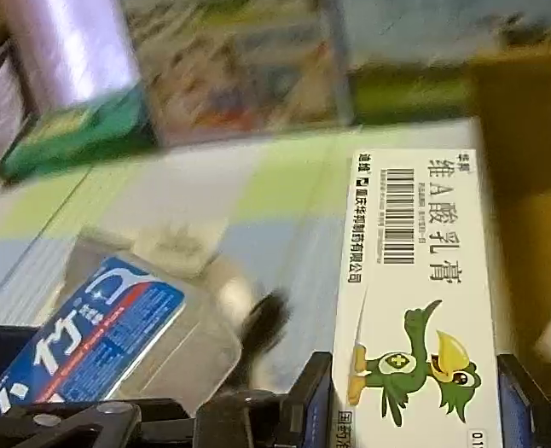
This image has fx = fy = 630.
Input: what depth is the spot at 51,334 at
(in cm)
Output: 19.0
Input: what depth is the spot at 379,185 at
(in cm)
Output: 16.6
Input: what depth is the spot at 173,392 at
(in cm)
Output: 16.6
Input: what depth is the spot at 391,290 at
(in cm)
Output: 14.2
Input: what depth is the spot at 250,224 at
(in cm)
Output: 56.6
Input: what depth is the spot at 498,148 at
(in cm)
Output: 47.3
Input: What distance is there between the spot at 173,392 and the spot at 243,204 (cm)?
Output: 43.2
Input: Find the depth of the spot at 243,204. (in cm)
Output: 59.4
